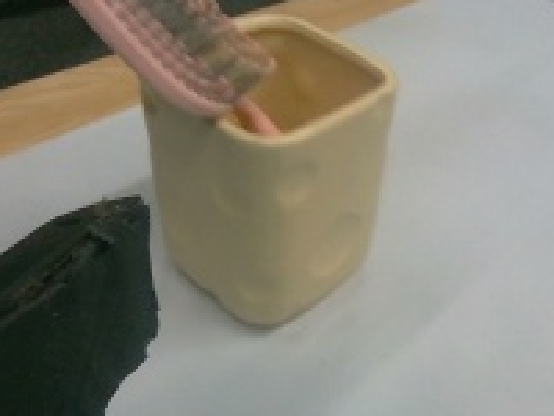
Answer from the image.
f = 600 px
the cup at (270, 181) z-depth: 0.217 m
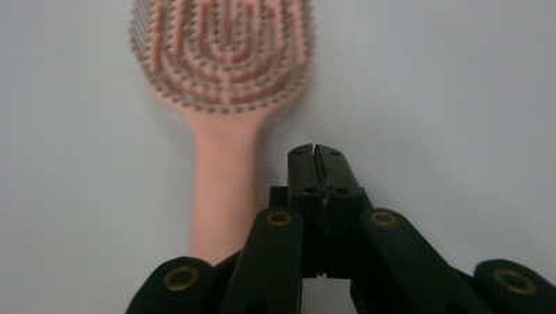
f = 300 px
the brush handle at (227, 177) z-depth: 0.102 m
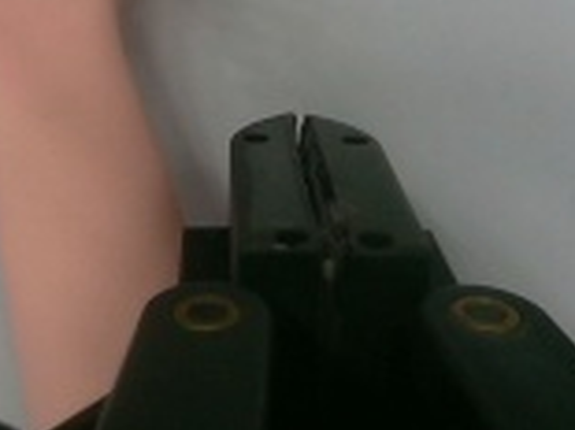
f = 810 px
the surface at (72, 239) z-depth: 0.088 m
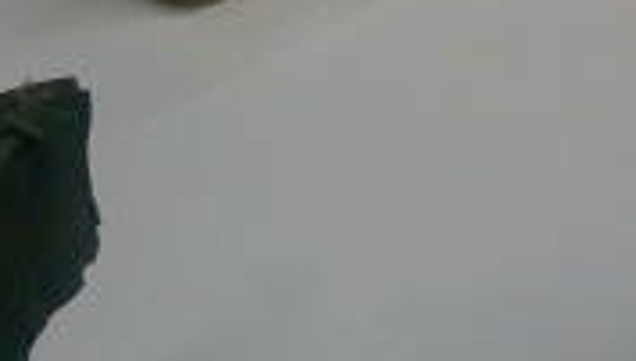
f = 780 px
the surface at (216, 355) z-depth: 0.190 m
